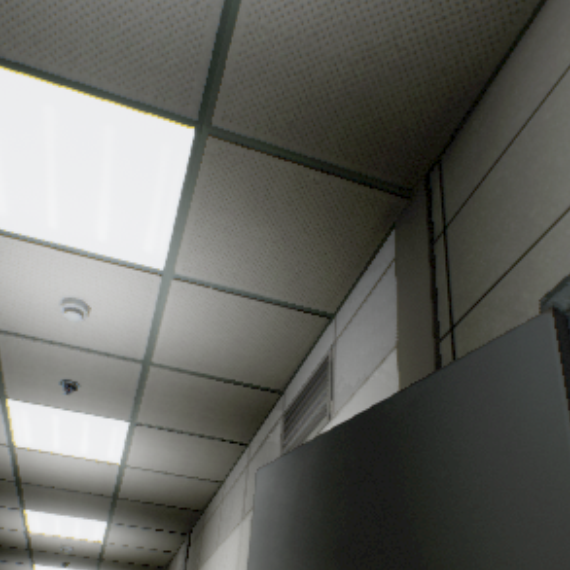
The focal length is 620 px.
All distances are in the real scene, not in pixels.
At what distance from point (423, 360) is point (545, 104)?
939mm

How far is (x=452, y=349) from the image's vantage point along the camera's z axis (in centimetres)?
224

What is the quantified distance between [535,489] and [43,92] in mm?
2392

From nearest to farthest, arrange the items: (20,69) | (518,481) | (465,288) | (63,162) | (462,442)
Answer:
1. (518,481)
2. (462,442)
3. (465,288)
4. (20,69)
5. (63,162)

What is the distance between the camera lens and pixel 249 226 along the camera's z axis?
10.6 feet

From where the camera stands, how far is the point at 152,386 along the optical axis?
14.9ft

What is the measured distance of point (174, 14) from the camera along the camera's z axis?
2.45 m

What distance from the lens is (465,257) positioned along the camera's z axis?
2.34 metres

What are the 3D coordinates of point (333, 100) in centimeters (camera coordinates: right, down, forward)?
(20, -69, 266)

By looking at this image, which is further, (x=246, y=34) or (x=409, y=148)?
(x=409, y=148)

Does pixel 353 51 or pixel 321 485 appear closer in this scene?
pixel 321 485

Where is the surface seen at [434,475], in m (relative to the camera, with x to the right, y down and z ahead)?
(0.42, 0.53, 1.65)

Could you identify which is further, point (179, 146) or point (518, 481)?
point (179, 146)

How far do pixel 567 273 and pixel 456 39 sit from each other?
1.09 meters

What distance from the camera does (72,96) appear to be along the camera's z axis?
108 inches

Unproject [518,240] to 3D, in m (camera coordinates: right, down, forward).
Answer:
(0.74, -0.12, 2.03)

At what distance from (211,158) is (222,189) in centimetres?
18

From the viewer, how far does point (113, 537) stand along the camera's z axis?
25.6 ft

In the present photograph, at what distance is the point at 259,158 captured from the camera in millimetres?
2899

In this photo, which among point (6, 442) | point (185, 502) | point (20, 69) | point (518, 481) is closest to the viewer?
point (518, 481)

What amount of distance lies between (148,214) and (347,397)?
1345 millimetres

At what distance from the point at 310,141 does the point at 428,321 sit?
0.94m

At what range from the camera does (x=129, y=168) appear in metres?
3.00
